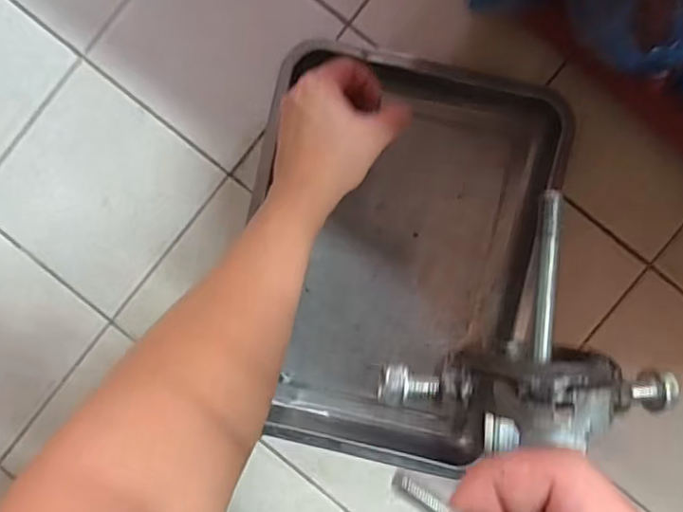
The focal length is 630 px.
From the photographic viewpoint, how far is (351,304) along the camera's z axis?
637mm

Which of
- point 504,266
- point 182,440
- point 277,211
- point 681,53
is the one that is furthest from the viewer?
point 504,266

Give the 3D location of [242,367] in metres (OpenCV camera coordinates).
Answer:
(-0.047, 0.052, 0.294)

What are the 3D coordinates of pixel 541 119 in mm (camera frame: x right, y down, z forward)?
(200, -136, 633)

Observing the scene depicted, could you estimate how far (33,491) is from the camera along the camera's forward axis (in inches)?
8.60

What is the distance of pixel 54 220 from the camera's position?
2.153ft

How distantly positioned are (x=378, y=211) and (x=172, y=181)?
219 millimetres

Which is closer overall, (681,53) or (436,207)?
(681,53)

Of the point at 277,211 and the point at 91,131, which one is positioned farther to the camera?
the point at 91,131

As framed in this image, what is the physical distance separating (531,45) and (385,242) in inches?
9.62

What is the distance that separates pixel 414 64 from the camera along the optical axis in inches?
24.43

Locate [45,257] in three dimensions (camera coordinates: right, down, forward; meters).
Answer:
(-0.312, 0.001, 0.657)

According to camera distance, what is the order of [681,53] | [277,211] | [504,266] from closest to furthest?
[277,211] < [681,53] < [504,266]

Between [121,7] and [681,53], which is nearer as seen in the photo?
[681,53]

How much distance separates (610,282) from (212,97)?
45.7 centimetres

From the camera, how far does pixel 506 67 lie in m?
0.64

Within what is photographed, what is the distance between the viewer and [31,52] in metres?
0.64

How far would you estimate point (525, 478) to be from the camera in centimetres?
16.4

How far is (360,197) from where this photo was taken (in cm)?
64.5

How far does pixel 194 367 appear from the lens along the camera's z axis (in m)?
0.28

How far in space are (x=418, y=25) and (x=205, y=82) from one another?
229 mm

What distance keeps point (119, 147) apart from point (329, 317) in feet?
0.93

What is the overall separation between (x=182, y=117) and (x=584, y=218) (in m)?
0.43
